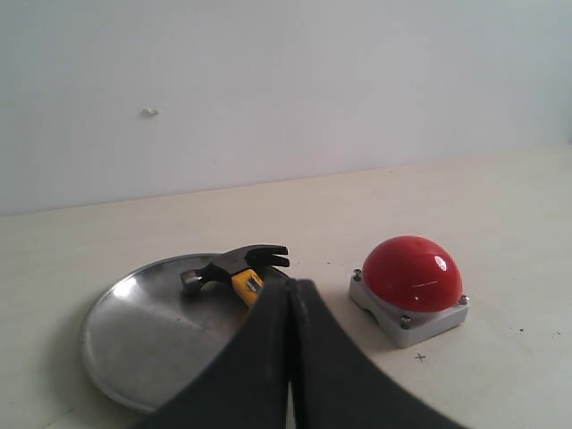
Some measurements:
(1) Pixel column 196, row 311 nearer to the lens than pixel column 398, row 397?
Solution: no
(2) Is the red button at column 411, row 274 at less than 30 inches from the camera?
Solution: yes
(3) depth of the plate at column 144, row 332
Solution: Relative to the camera, the plate at column 144, row 332 sits at a depth of 15.2 inches.
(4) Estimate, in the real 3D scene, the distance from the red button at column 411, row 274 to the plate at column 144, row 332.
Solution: Measured point to point, the red button at column 411, row 274 and the plate at column 144, row 332 are 9.4 inches apart.
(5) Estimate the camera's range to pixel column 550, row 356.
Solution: The image puts pixel column 550, row 356 at a depth of 15.4 inches.
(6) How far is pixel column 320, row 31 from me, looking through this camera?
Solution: Pixel column 320, row 31 sits 24.2 inches from the camera.
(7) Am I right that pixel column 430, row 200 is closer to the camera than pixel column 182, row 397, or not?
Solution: no
